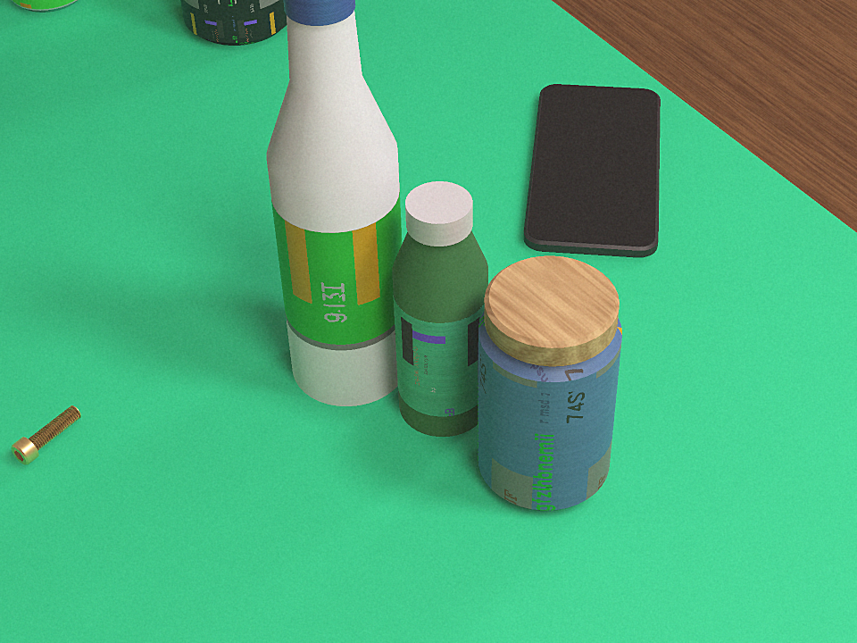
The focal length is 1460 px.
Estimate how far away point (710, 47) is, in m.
2.127
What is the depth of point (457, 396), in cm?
70.6
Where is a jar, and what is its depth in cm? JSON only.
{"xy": [547, 381], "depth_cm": 62.3}
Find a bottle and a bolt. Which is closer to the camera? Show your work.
Bottle: at (335, 212), depth ~ 65.4 cm
Bolt: at (44, 436), depth ~ 72.0 cm
Comparison: 65.4 < 72.0
Closer: bottle
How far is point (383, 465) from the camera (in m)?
0.713
